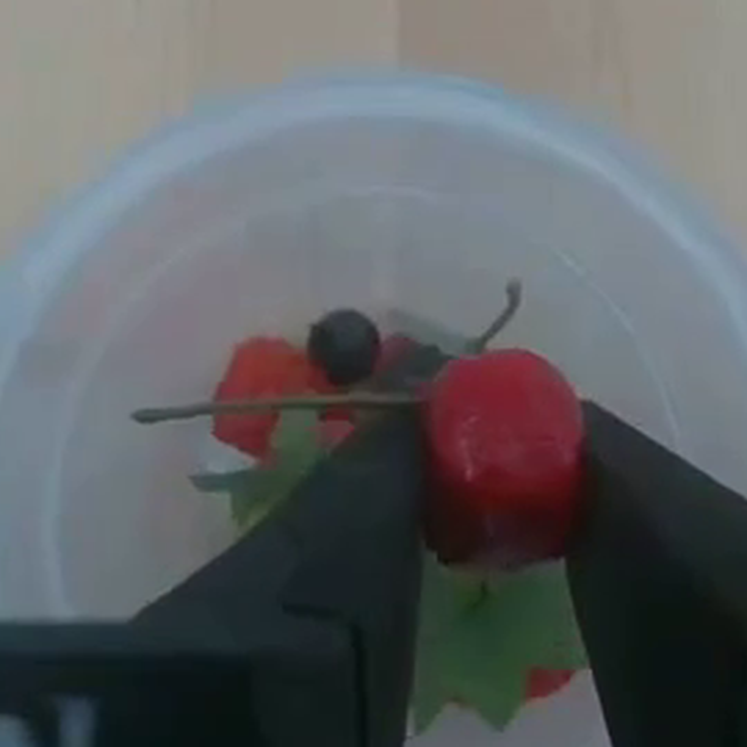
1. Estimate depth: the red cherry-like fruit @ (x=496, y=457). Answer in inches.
Maybe 3.4 inches.
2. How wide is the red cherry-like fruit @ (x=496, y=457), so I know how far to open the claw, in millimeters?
I'd put it at 15 millimeters.
